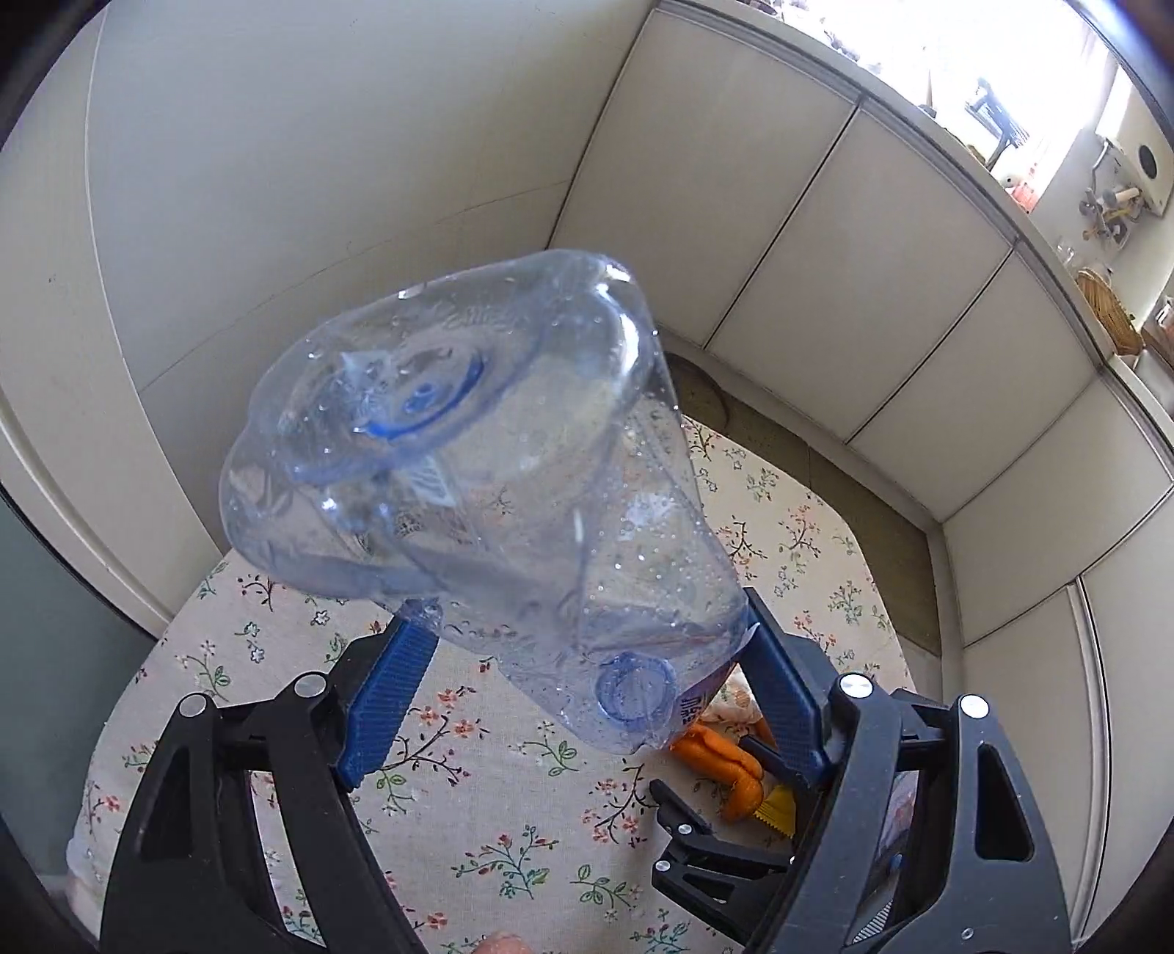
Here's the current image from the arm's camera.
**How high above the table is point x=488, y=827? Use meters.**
0.00 metres.

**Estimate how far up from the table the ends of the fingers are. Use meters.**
0.16 metres.

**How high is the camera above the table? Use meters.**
0.27 metres.

